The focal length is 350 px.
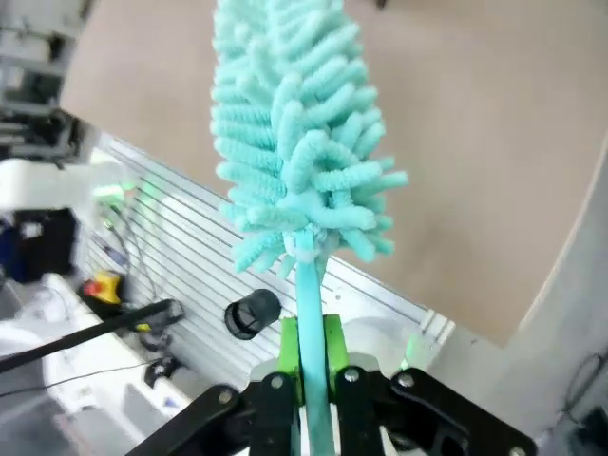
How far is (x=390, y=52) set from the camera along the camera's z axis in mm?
431

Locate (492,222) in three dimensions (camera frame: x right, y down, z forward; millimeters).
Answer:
(252, -21, 402)

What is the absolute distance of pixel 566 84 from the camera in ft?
1.061

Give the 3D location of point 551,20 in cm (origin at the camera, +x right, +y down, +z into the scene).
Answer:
(35.6, -30.7, 31.7)

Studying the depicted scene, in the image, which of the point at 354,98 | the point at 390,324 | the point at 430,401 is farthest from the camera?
the point at 390,324

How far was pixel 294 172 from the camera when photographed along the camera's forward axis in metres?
0.109

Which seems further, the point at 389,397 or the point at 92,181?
the point at 92,181

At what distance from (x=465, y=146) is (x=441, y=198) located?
76 mm

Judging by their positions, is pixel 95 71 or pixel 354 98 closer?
pixel 354 98

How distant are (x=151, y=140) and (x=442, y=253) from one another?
1.827 ft

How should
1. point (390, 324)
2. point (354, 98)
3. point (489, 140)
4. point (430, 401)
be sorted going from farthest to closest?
point (390, 324) > point (489, 140) > point (354, 98) > point (430, 401)

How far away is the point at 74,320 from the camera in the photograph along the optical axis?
2.739 ft

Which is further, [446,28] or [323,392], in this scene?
[446,28]

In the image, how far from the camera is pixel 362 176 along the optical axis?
112 mm

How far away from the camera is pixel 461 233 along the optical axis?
0.422m

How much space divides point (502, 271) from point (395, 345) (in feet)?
0.683

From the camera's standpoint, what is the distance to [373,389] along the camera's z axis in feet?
0.319

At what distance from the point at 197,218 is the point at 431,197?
45.9cm

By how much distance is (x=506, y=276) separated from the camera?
403 millimetres

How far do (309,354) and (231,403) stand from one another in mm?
35

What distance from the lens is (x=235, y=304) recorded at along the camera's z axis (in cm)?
60.5

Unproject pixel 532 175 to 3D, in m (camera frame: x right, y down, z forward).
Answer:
(0.301, -0.082, 0.370)

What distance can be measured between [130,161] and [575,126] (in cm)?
89.9
